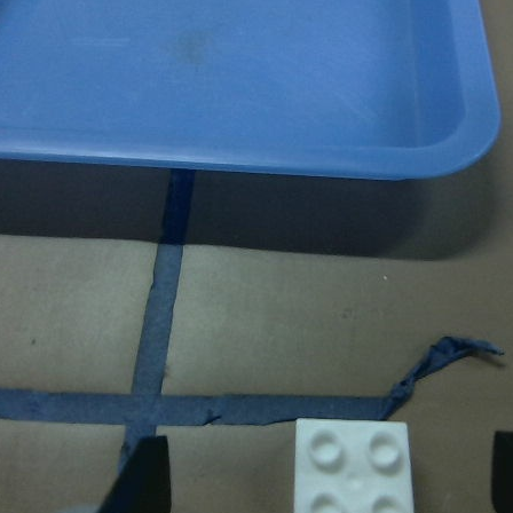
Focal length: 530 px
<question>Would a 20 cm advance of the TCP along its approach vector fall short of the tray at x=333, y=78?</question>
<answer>no</answer>
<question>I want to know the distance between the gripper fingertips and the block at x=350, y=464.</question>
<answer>0.6 in</answer>
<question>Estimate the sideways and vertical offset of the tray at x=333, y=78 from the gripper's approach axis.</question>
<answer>right 0.4 in, up 5.3 in</answer>
